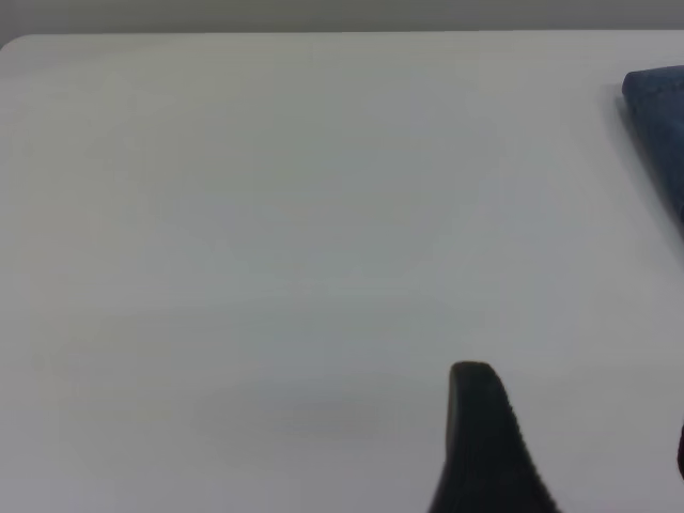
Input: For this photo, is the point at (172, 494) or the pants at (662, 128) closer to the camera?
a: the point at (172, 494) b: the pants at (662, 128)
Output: a
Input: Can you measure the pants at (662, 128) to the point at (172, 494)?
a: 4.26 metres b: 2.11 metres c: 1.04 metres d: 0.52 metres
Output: d
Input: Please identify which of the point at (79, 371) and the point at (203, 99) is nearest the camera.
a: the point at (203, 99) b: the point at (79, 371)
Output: b
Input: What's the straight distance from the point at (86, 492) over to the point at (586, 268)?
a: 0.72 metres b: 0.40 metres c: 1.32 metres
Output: b
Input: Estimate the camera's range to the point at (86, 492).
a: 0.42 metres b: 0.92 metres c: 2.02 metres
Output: a
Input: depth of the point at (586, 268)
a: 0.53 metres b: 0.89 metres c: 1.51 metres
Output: a
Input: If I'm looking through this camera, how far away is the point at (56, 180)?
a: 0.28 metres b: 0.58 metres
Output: b
